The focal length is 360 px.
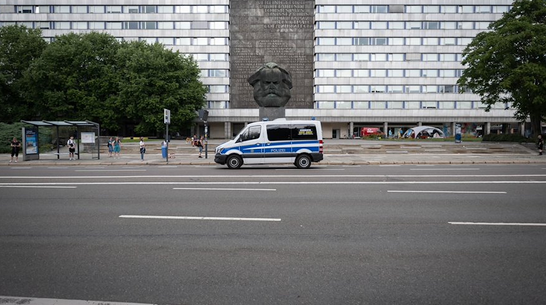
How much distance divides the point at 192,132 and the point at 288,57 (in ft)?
66.9

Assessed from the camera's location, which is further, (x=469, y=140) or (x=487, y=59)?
(x=469, y=140)

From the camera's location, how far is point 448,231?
18.4ft

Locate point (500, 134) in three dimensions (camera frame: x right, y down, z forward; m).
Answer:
(22.02, -1.70, 35.28)

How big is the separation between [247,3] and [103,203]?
186 ft

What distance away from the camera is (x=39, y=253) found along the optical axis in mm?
4640

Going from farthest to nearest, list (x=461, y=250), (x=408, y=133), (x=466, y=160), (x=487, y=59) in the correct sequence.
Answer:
(x=408, y=133) > (x=487, y=59) > (x=466, y=160) > (x=461, y=250)

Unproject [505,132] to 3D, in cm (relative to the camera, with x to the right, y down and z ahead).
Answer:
(3940, -340, 6174)

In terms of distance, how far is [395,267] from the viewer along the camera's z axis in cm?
409

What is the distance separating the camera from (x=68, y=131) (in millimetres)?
25796

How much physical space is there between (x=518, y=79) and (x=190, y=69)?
35090mm

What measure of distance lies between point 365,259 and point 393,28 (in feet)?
200

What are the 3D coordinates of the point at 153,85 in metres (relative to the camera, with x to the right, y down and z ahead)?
(-14.62, -8.19, 44.23)

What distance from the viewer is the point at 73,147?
2362cm

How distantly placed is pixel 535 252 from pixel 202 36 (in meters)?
58.4

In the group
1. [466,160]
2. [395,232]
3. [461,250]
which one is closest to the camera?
[461,250]

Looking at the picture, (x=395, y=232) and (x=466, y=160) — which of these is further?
(x=466, y=160)

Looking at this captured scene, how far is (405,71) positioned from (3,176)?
5680cm

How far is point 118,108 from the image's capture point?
4502cm

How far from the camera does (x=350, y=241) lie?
200 inches

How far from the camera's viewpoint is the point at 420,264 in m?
4.19

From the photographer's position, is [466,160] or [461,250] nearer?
[461,250]

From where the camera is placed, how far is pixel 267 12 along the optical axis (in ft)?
193
